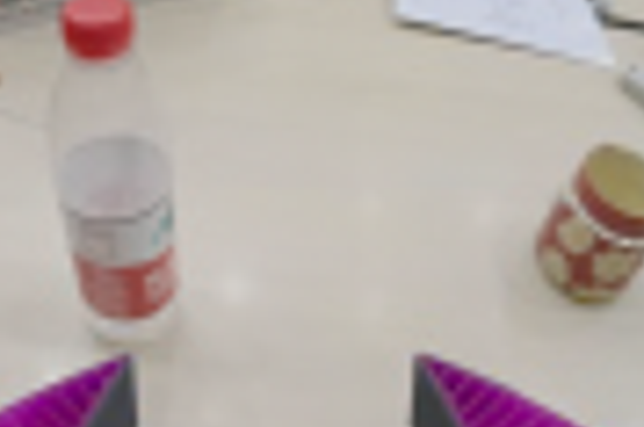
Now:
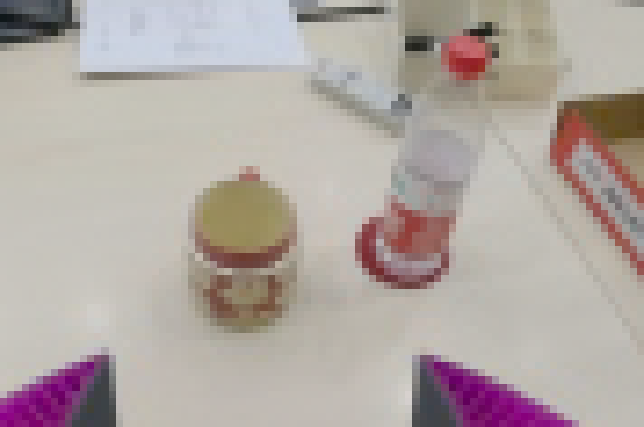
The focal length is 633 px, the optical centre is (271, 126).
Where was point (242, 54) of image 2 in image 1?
[552, 39]
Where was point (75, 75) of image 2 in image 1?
[390, 20]
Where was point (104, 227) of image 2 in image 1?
[439, 175]
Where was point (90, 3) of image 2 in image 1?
out of view
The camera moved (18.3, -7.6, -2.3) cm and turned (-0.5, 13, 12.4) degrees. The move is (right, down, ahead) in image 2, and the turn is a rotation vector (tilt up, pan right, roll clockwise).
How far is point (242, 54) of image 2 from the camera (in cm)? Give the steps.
In image 1: (552, 39)
Lens distortion: too large to triangulate
Depth by eye ≈ 80.1 cm
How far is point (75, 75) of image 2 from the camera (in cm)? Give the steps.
In image 1: (390, 20)
Lens distortion: too large to triangulate
Depth by eye ≈ 75.6 cm
